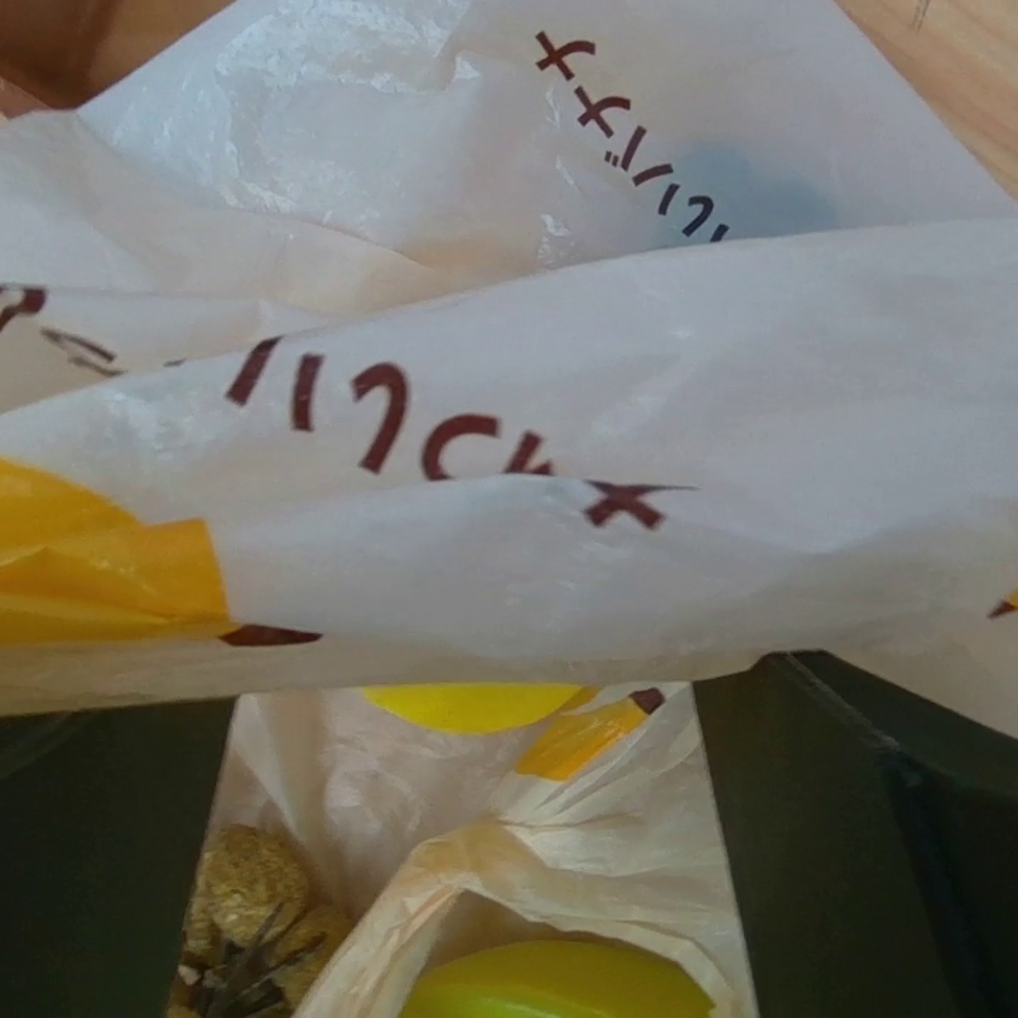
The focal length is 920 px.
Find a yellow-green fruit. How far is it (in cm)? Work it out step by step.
Position in the image: (542, 977)
Endpoints: (422, 979), (690, 979)
Size in pixels = 690 - 422 = 268 px
Physical size: about 5.9 cm
Distance from the camera = focal length * physical size / size in pixels = 920 * 5.9 / 268 = 20.3 cm
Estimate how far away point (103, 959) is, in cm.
9.5
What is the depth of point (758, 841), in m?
0.11
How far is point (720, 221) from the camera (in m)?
0.20
